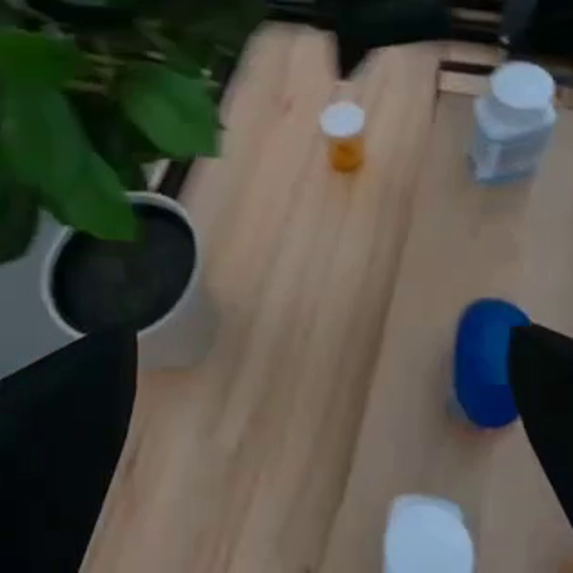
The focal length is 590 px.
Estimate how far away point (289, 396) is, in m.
0.535
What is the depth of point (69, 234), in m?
0.487
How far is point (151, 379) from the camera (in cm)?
56.1
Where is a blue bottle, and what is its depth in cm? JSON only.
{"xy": [485, 399], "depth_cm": 29.1}
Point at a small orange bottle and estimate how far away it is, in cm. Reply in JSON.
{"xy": [343, 116], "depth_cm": 59.2}
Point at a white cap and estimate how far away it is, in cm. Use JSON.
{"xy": [521, 95], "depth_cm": 37.2}
